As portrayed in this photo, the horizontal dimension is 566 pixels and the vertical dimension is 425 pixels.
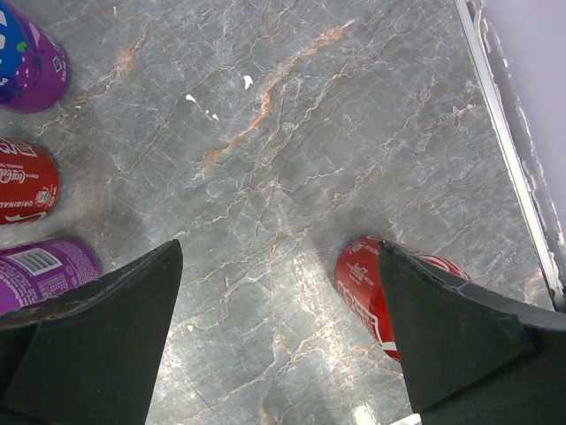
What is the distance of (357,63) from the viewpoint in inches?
11.12

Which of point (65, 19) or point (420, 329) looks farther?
point (65, 19)

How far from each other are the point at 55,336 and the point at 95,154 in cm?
23.8

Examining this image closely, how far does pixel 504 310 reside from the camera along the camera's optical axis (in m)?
0.08

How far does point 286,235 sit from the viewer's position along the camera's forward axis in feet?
0.94

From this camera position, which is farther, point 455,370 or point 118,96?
point 118,96

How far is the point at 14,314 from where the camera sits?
7.5cm

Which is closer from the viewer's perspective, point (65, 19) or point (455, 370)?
point (455, 370)

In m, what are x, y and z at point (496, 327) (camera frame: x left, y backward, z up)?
(-0.043, -0.068, -0.023)

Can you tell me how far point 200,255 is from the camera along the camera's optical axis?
281 millimetres

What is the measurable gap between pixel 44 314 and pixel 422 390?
0.339ft

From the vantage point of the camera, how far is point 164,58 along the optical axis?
0.881 ft

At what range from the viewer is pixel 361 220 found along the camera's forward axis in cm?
29.2

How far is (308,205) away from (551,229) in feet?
0.91

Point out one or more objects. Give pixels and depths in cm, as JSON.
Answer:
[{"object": "metal rail", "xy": [508, 150], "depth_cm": 30.0}]

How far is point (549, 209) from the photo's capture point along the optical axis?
36.0 centimetres

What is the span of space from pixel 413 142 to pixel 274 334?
200mm

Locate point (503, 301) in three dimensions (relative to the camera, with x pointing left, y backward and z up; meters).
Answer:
(-0.055, -0.086, -0.022)
